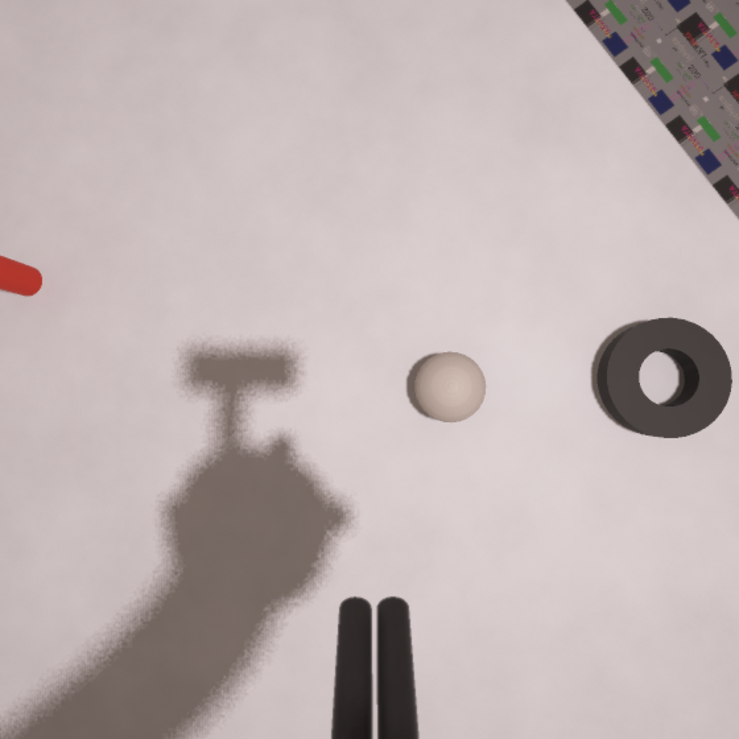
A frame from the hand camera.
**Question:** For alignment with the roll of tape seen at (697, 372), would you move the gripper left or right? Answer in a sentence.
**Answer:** Measured against the claw, the roll of tape lies right.

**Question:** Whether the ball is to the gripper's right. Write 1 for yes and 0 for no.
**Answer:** 1

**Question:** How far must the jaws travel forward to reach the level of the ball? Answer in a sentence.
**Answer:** The remaining forward travel before the fingers are even with the ball is 22.7 centimetres.

